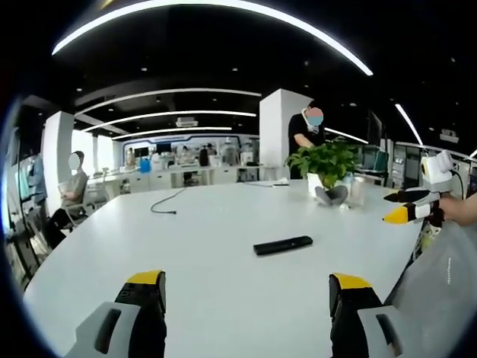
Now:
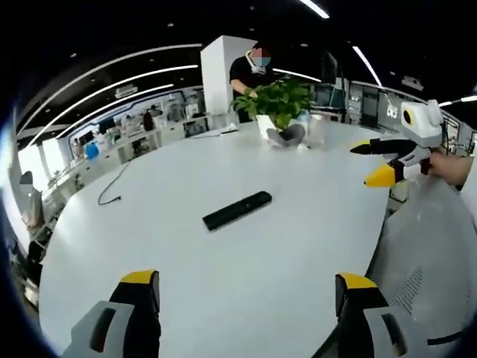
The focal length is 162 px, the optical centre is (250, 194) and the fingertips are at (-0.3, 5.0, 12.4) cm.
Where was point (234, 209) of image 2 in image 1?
[281, 244]
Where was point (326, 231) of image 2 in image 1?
[353, 272]
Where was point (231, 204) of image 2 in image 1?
[279, 240]
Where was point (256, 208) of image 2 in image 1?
[299, 247]
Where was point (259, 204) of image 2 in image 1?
[301, 245]
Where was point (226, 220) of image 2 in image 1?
[273, 251]
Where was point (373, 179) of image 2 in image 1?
[389, 216]
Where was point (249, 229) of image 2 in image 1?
[291, 261]
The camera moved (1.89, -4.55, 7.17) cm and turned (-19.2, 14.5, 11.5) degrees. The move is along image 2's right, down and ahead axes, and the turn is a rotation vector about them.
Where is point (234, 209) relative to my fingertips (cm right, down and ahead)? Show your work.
Match in image 1: (281, 244)
Lens distortion: too large to triangulate
Estimated depth ≈ 32.4 cm
Right of the camera = (x − centre x) × depth ÷ focal length = (234 − 250) × 32.4 ÷ 162 = -3.2 cm
Down from the camera = (y − centre y) × depth ÷ focal length = (209 − 194) × 32.4 ÷ 162 = 3.0 cm
From the fingertips = (right, down, depth) − fingertips = (-3.2, 3.0, 32.4) − (-0.3, 5.0, 12.4) = (-2.9, -2.0, 20.0) cm
If I closed now, would that point be between the fingertips? no
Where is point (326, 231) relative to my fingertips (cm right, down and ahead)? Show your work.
Match in image 1: (353, 272)
Lens distortion: too large to triangulate
Estimated depth ≈ 26.5 cm
Right of the camera ≈ 13.9 cm
Down from the camera ≈ 6.7 cm
From the fingertips = (right, down, depth) − fingertips = (13.9, 6.7, 26.5) − (-0.3, 5.0, 12.4) = (14.2, 1.7, 14.1) cm
If I closed now, would that point be between the fingertips? no
